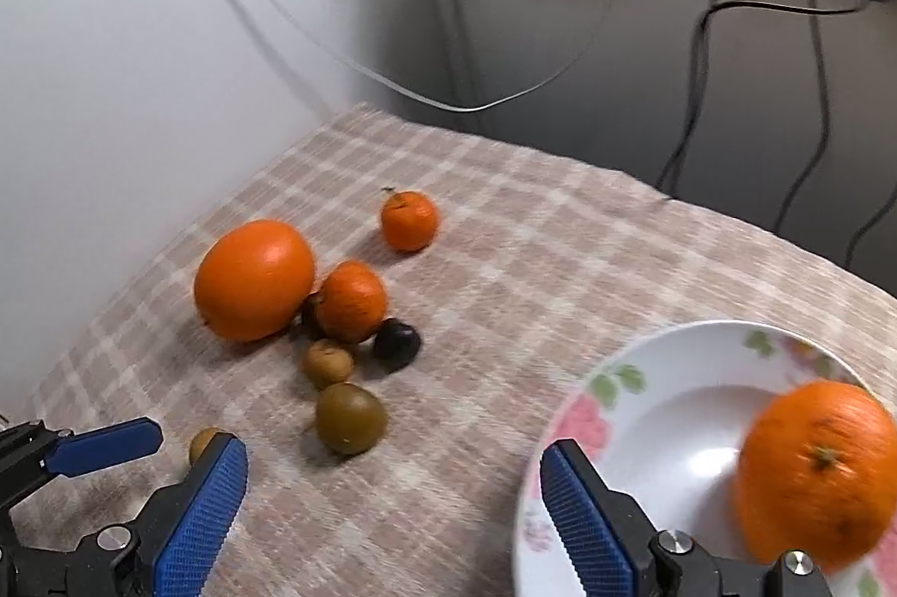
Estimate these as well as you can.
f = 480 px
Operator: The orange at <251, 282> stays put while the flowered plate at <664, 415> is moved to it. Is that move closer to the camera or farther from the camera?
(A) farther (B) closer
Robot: (A)
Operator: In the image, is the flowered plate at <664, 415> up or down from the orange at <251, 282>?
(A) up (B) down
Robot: (B)
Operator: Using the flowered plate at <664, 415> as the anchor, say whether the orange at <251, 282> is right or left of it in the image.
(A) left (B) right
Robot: (A)
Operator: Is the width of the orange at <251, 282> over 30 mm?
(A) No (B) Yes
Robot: (B)
